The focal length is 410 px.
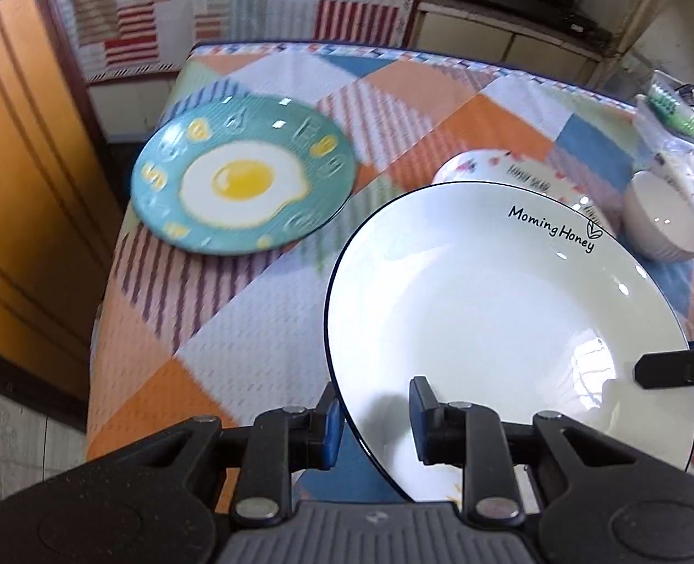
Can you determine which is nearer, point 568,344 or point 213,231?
point 568,344

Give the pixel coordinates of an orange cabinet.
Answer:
[1,175]

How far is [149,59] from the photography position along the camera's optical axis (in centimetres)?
112.1

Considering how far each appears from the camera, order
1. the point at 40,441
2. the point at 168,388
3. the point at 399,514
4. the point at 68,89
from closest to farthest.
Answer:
the point at 399,514, the point at 168,388, the point at 68,89, the point at 40,441

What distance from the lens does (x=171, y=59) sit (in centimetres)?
114.2

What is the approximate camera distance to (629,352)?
0.185 meters

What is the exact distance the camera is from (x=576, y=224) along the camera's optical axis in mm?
212

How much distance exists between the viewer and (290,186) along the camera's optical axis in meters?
0.361

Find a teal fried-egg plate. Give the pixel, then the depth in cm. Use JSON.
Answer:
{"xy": [243, 180], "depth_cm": 35.8}

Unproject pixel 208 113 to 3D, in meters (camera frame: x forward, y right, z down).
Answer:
(0.377, -0.143, -0.171)

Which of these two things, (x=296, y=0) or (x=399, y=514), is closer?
(x=399, y=514)

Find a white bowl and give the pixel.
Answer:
[664,224]

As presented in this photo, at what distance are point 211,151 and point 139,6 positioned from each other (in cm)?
107.0

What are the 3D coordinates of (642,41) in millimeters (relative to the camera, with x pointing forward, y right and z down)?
(841, 881, -750)

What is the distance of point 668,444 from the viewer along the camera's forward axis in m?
0.142

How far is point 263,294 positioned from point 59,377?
0.350 metres

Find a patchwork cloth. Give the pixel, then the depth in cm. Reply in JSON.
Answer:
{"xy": [238, 329], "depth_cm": 29.2}

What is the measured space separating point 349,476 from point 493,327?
137 millimetres

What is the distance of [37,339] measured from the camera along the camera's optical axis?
392 mm

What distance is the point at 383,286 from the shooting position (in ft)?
0.601

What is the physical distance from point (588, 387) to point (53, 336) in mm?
567
